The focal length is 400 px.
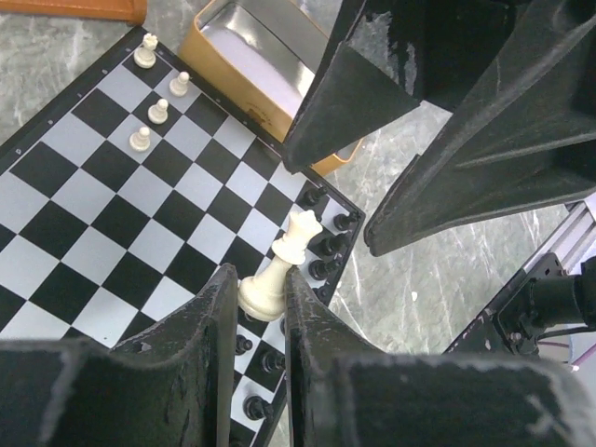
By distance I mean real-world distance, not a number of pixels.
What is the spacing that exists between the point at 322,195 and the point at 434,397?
0.373m

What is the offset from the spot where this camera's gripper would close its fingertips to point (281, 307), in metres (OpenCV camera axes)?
(0.007, 0.010, -0.012)

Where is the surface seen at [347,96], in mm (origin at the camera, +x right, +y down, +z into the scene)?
(20, -52, 165)

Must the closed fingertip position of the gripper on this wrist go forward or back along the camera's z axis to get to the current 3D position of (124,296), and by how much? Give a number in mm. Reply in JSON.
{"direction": "forward", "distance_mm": 134}

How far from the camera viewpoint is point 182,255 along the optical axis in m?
0.313

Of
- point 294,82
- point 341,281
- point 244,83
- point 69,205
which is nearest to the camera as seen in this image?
point 69,205

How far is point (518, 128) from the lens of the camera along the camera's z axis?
125mm

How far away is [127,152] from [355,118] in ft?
0.692

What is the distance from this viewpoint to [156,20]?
376 mm

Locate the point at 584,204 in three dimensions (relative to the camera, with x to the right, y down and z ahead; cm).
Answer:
(51.7, -3.5, 74.5)

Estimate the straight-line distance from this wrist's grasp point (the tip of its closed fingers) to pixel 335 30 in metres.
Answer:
0.097

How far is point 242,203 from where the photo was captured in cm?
35.4

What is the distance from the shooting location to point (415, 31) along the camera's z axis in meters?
0.164

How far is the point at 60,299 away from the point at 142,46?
0.727ft

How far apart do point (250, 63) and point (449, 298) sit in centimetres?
35.2

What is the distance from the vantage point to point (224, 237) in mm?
336

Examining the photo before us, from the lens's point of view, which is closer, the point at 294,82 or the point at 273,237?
the point at 273,237

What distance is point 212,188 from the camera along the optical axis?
1.123 feet

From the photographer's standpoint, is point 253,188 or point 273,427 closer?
point 273,427

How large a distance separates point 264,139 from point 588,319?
442 millimetres

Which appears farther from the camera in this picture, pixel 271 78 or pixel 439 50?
pixel 271 78

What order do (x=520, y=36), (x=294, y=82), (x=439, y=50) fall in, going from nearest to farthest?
(x=520, y=36) < (x=439, y=50) < (x=294, y=82)

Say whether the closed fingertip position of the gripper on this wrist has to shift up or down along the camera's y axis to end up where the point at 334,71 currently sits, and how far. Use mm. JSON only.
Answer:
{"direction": "up", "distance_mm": 77}

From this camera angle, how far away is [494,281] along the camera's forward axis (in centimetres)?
54.4

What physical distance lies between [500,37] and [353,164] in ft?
1.047

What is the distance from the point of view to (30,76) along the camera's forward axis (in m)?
0.302

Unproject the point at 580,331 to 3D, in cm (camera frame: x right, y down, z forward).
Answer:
(35.2, 13.4, 51.2)
